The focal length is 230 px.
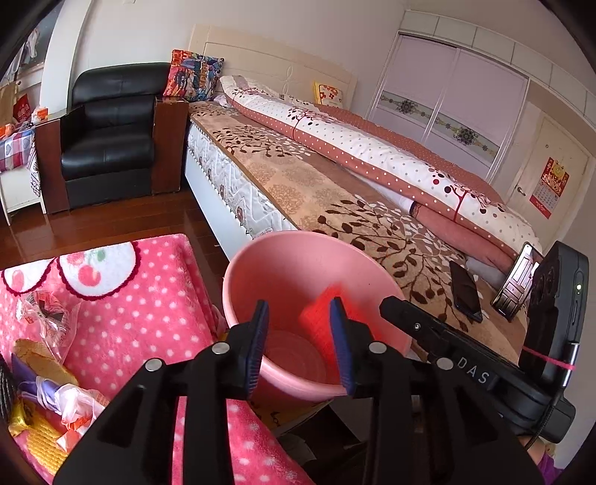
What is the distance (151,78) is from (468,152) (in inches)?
113.49

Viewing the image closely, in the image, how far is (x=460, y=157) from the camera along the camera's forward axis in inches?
73.64

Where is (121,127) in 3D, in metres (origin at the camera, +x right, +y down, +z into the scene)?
(-1.075, -0.721, 0.938)

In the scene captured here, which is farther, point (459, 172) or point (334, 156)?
point (459, 172)

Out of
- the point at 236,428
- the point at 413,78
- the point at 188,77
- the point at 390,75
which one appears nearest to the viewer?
the point at 236,428

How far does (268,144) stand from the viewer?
69.5 cm

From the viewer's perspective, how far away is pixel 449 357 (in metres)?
0.09

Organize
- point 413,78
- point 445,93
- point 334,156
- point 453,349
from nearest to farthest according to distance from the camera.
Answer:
point 453,349 → point 334,156 → point 445,93 → point 413,78

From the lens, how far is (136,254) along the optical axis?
225mm

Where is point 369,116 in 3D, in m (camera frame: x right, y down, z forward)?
(0.908, -1.674, 2.532)

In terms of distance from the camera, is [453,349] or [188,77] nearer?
[453,349]

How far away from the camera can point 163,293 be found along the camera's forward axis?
20.9 cm

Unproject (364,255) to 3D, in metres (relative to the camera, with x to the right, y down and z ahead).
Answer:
(0.095, 0.014, 0.324)

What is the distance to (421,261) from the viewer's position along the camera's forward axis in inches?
15.16

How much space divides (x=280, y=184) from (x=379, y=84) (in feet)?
9.30

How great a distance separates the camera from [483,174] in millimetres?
1718

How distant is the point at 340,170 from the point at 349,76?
211.8cm

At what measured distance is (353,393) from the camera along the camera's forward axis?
0.07 m

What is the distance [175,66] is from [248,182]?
1259 mm

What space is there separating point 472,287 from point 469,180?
1060 mm

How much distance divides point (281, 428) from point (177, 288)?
1.009 feet

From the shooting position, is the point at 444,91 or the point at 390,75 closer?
the point at 444,91

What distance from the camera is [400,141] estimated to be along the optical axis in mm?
1277
